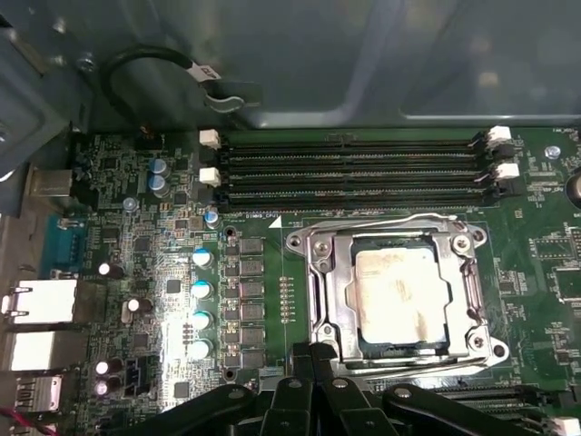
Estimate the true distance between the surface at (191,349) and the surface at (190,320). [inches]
Around 0.6 in.
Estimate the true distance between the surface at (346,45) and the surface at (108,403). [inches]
Around 7.2 in.
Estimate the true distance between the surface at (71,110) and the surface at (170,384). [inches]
Around 4.8 in.
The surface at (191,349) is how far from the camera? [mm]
About 157 mm.
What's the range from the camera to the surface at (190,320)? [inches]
Maybe 6.6 in.
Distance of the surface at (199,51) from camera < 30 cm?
yes
